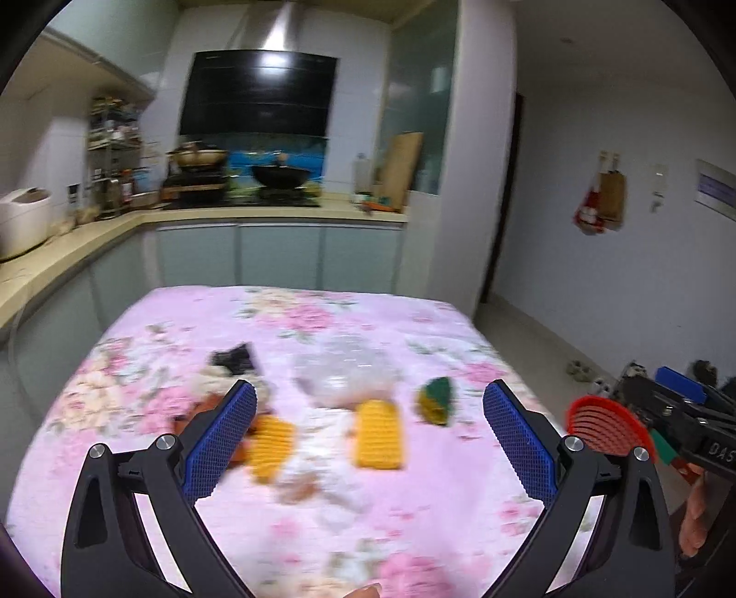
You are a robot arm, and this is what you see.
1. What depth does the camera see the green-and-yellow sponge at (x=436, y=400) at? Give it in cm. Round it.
29
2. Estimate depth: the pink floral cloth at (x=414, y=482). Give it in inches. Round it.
9
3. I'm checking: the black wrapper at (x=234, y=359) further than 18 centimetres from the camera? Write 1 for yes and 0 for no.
1
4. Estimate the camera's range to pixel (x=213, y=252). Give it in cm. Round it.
103
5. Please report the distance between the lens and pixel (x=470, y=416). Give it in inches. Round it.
12
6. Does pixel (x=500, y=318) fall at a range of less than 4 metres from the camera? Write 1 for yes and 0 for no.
1
